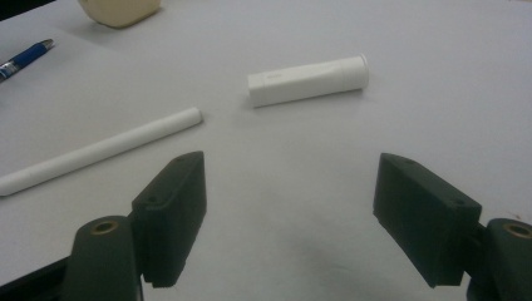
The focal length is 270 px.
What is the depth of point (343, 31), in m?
0.28
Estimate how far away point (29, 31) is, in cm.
36.7
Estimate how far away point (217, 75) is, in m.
0.25
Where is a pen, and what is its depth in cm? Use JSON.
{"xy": [24, 58], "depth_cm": 30.3}
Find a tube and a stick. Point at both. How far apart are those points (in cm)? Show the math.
Tube: pixel (308, 80), depth ~ 20.2 cm
Stick: pixel (101, 151), depth ~ 19.4 cm
Offset across the image ~ 15.8 cm
Depth offset = 20.2 - 19.4 = 0.8 cm
Total distance = sqrt(offset across the image**2 + depth offset**2) = sqrt(15.8**2 + 0.8**2) = 15.8 cm
